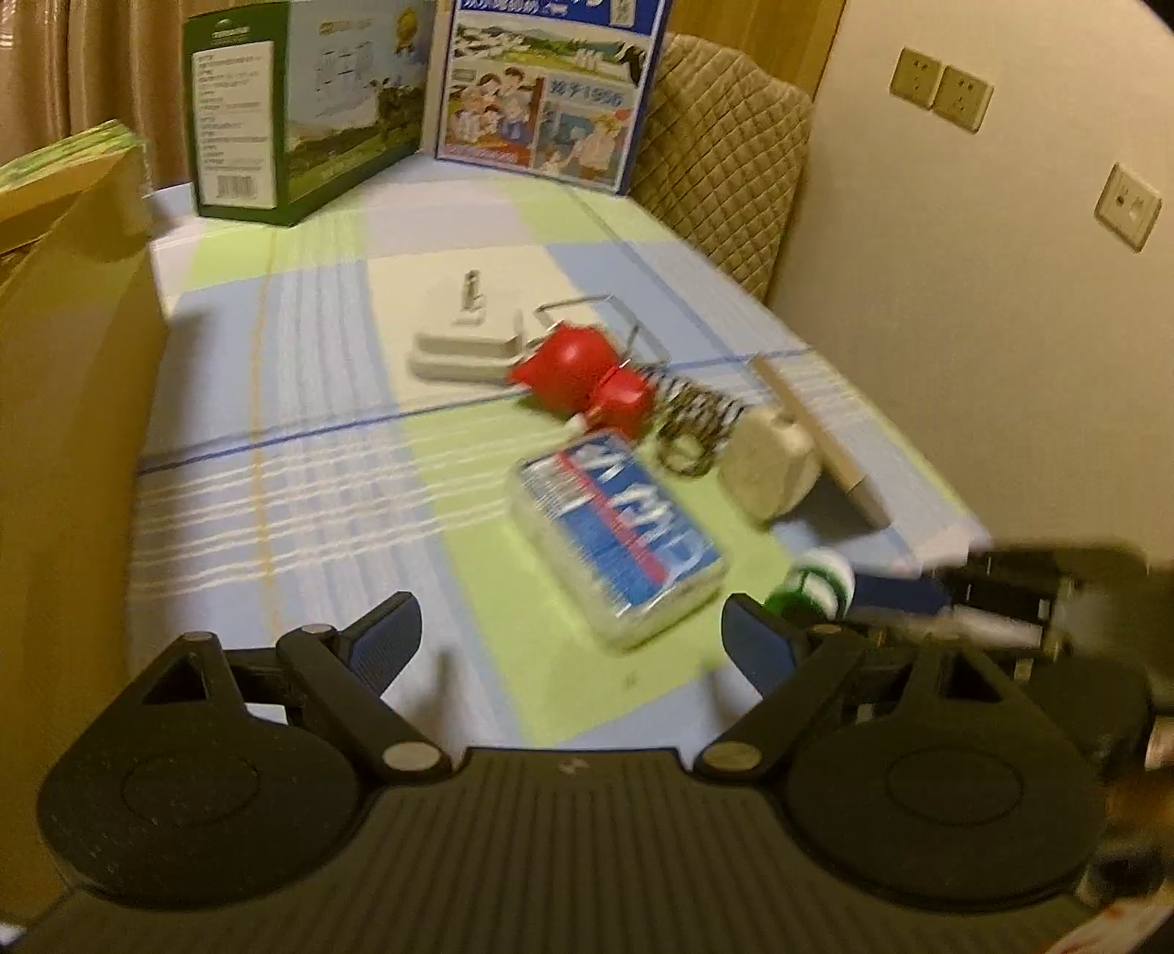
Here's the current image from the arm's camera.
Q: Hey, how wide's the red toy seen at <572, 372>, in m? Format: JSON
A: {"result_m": 0.039}
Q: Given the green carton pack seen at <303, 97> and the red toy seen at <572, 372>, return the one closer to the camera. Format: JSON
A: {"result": "red toy"}
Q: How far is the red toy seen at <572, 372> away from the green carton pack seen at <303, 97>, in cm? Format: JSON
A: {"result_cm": 33.5}
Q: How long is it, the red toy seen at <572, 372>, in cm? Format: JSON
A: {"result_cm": 6.5}
